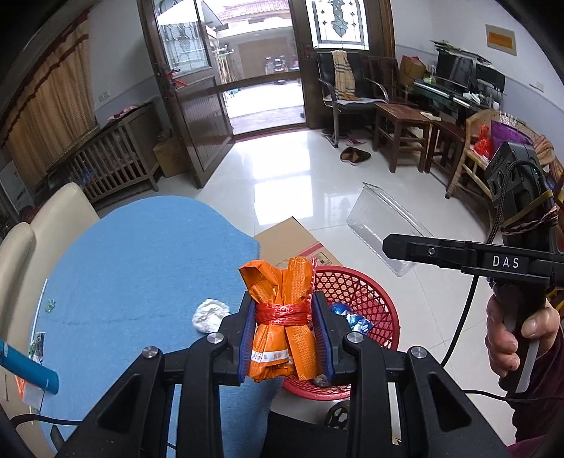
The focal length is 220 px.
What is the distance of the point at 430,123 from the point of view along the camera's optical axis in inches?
45.18

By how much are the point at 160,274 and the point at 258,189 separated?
130.7 centimetres

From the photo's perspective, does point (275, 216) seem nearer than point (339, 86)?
Yes

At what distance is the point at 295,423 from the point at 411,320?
0.736m

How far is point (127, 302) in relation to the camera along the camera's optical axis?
0.345 m

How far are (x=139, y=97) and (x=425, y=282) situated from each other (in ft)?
9.992

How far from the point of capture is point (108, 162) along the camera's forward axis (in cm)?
154.6

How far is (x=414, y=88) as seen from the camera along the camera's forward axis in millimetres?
1447

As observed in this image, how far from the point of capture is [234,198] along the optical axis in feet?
5.155

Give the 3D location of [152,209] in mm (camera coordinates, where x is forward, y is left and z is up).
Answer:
(546, 375, 93)

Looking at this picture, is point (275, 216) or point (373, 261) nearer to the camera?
point (373, 261)

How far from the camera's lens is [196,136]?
1.554 metres

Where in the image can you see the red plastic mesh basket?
(356, 292)

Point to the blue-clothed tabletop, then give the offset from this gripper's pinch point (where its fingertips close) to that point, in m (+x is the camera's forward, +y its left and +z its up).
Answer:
[141, 261], offset (0.284, 0.316, -0.009)

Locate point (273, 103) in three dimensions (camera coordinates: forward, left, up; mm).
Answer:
(2455, 106, 1846)

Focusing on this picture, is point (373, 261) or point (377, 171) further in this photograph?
point (377, 171)

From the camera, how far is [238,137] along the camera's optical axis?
235.1 cm

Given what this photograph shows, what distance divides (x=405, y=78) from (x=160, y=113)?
2724 millimetres

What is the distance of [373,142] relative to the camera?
5.657ft
